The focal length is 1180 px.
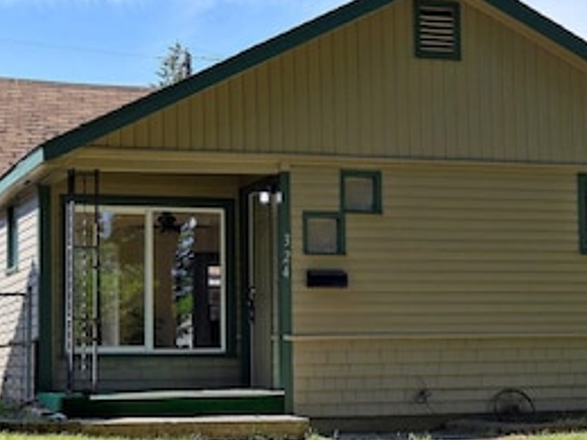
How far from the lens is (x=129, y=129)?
12.8 metres

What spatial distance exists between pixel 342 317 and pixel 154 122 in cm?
299

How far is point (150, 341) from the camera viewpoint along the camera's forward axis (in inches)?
560

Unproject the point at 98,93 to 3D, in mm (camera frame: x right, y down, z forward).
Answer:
(-3053, -1972, 18571)

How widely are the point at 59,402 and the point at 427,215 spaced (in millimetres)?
4685

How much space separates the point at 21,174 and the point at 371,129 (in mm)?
4024

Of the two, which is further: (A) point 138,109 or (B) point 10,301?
(B) point 10,301

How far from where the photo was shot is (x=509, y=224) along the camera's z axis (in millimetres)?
14099

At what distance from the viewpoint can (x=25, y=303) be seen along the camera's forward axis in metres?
13.7

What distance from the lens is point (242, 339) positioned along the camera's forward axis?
47.5 ft

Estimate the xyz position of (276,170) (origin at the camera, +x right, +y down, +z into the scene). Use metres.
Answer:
(-0.19, -0.56, 13.38)

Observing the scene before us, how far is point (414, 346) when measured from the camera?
1357 centimetres

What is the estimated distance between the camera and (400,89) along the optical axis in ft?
45.7

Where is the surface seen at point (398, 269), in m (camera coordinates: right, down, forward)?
(1.20, 0.57, 13.53)

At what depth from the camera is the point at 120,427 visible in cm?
1188

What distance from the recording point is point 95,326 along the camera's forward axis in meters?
13.3

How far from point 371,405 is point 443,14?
469 cm

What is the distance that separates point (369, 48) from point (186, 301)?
3.77 meters

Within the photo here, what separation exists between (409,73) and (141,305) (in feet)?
13.9
